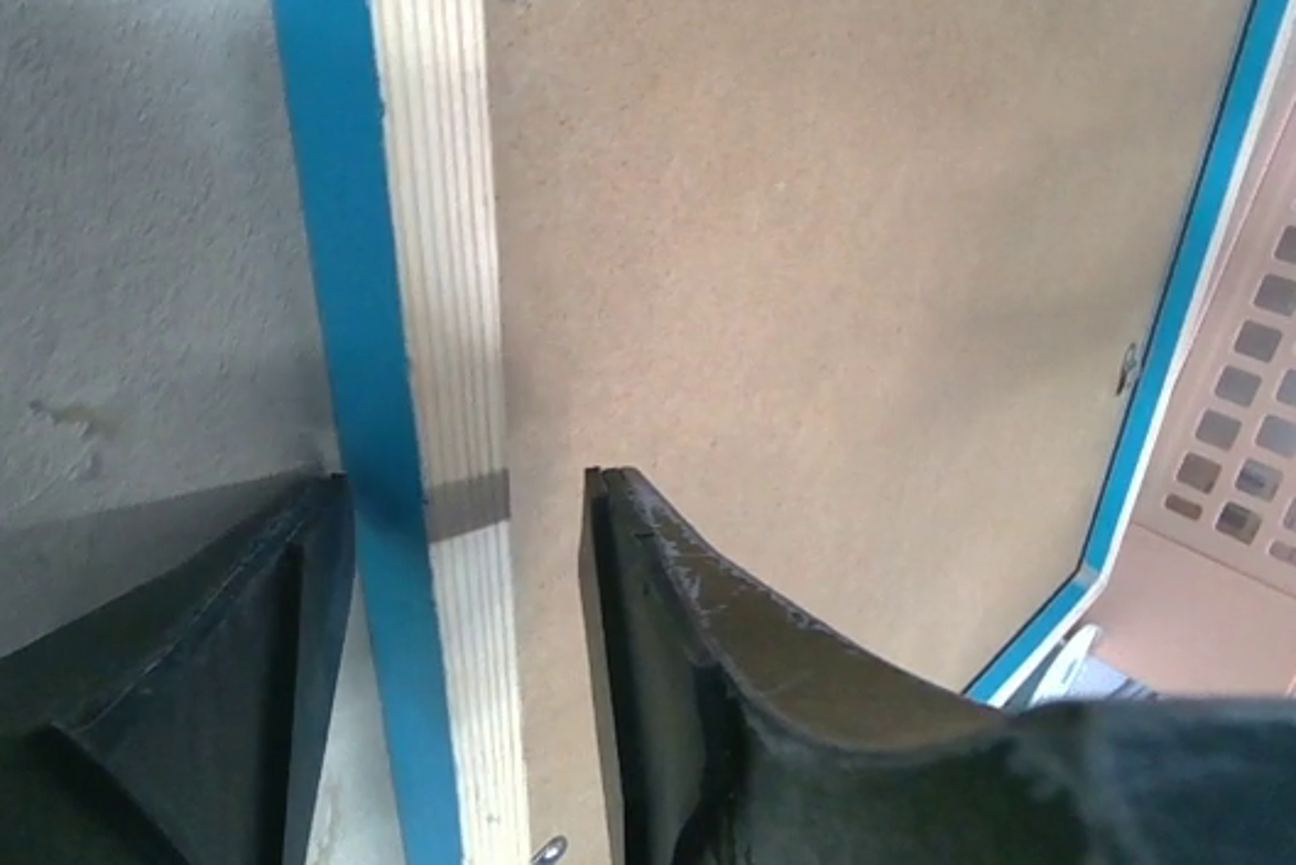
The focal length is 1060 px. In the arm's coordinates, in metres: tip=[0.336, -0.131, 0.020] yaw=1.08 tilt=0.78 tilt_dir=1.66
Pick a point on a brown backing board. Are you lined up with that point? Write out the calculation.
Brown backing board: pixel (861, 52)
Spot straight below the gripper: (464, 490)
Gap right in the picture ≈ 0.100 m
Gap up in the picture ≈ 0.048 m
Picture right, in the arm's axes = (cos(yaw), sin(yaw)) = (cos(1.08), sin(1.08)) = (0.471, 0.882)
Picture up, in the arm's axes = (-sin(yaw), cos(yaw)) = (-0.882, 0.471)
Move = gap right · picture right + gap up · picture up = 0.100 · (0.471, 0.882) + 0.048 · (-0.882, 0.471) = (0.005, 0.111) m
Target = tip + move = (0.336, -0.131) + (0.005, 0.111) = (0.341, -0.020) m
Distance to move = √(0.005² + 0.111²) = 0.111 m
Lined up (within 0.02 m)? 0.111 ≥ 0.02, so no
